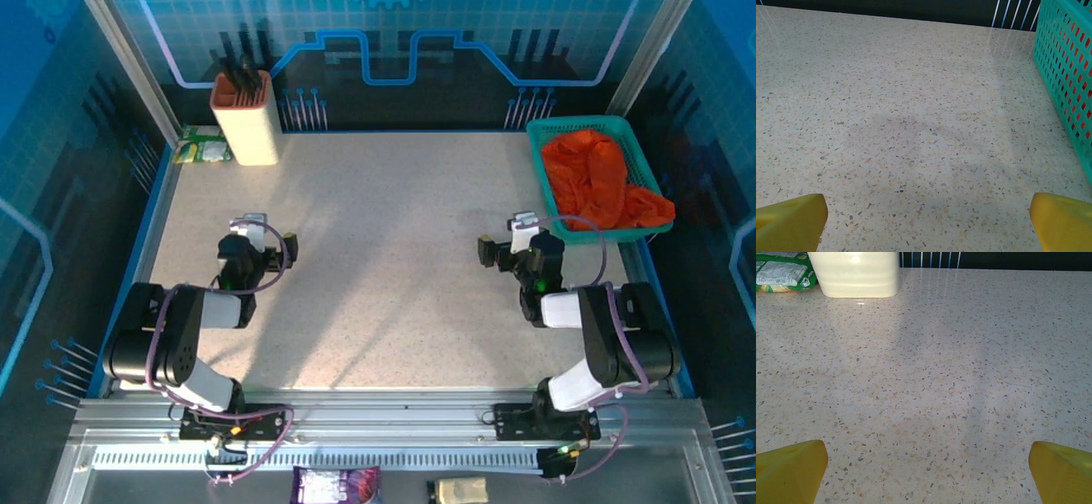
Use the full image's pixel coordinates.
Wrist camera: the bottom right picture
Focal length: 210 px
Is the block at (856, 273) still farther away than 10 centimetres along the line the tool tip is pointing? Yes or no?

yes

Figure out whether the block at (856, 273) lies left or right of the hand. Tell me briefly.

From the hand's current position, the block at (856, 273) is to the left.

